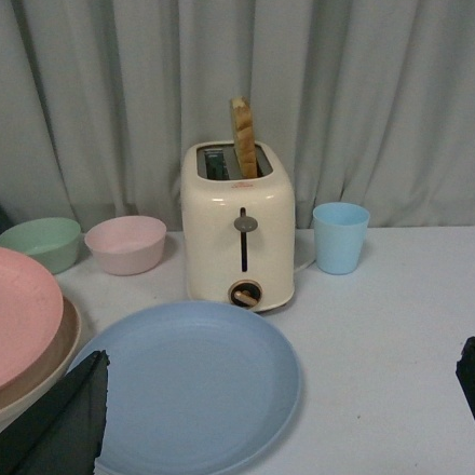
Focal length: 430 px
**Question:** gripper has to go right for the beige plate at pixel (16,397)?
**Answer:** No.

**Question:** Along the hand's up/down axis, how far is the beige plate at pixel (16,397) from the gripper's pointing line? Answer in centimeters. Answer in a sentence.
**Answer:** In the eye-in-hand camera, the up/down gap between the gripper's aim and the beige plate at pixel (16,397) is 25.0 centimetres down.

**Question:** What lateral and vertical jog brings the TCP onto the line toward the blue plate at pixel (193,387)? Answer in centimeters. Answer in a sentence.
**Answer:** Aiming the tool tip at the blue plate at pixel (193,387) without moving forward requires 4.6 centimetres left and 25.5 centimetres down.

